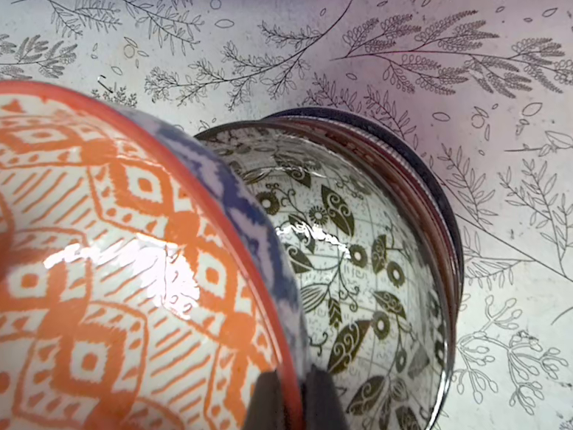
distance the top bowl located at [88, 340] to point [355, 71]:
0.161 metres.
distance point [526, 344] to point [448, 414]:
0.054 metres.
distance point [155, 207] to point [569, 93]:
0.182 metres.
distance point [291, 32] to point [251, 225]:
0.181 metres.
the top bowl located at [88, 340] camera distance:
0.162 metres.
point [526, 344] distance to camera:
0.249 metres.
